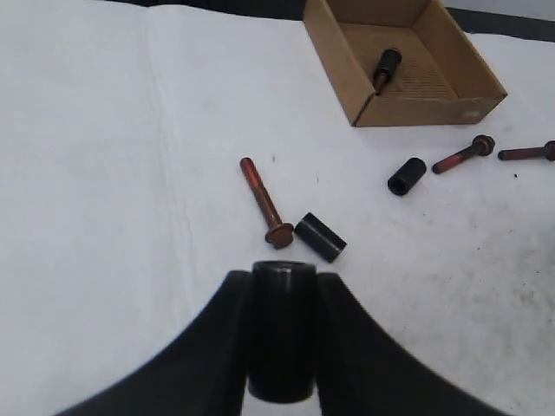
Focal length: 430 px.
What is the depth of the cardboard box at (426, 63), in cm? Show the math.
Actual size: about 16.2 cm
Endpoints: (323, 63), (485, 63)
Apparent size = 485 - 323 = 162 px
Distance = focal length * actual size / apparent size = 430 * 16.2 / 162 = 43.0 cm
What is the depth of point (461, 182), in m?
0.377
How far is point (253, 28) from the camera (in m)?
0.418
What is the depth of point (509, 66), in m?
0.526
